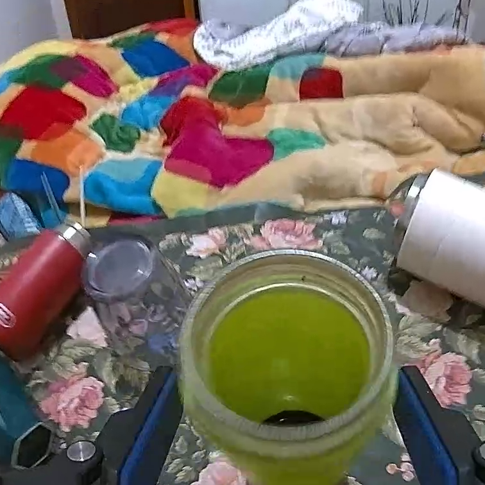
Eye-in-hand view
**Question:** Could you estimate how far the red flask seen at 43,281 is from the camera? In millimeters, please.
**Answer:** 273 mm from the camera.

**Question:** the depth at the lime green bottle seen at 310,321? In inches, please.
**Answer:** Close to 4.6 in.

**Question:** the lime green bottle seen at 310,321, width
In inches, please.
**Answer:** 2.4 in or so.

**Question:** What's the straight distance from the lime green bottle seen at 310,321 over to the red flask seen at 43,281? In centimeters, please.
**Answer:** That's roughly 25.7 cm.

